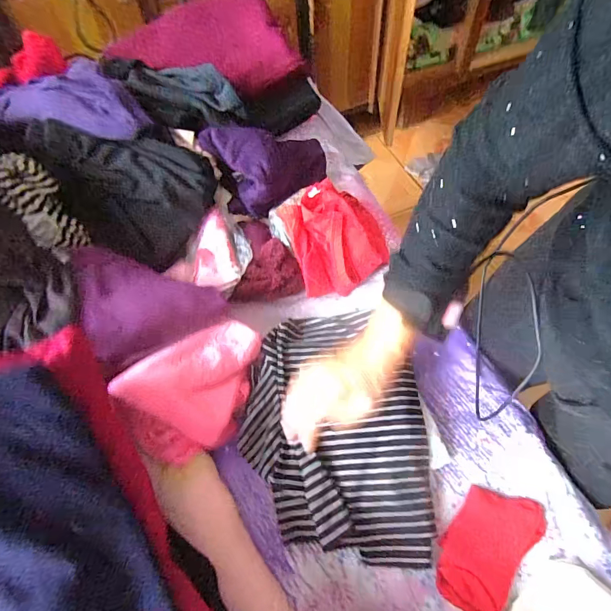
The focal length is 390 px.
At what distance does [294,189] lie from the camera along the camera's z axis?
709mm

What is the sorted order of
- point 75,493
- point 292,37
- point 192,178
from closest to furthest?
point 75,493 < point 192,178 < point 292,37

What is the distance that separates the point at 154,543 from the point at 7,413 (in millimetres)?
183

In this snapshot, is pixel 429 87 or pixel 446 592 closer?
pixel 446 592

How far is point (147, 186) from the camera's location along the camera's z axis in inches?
25.89

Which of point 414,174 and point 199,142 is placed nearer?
point 199,142

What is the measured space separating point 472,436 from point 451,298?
25.8 cm

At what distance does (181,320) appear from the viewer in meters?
0.57

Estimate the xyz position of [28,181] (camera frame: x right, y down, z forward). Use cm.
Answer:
(-42.3, -18.8, 61.9)

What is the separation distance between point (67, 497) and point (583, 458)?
65.2cm

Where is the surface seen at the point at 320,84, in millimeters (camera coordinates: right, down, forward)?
(69, -957, 1711)

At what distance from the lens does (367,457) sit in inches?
19.45

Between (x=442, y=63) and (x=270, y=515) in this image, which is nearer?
(x=270, y=515)

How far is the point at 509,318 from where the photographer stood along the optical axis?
0.50m

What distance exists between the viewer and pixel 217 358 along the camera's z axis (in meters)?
0.56

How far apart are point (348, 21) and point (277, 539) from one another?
67.64 inches

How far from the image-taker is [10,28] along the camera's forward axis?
3.337ft

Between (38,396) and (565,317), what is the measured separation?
0.53 metres

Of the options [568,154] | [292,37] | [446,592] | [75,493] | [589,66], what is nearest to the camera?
[589,66]

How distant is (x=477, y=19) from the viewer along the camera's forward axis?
1674mm

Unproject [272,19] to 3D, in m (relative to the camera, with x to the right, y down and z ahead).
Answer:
(-0.065, -0.571, 0.795)

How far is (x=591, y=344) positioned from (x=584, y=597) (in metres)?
0.34

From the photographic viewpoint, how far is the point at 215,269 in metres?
0.66
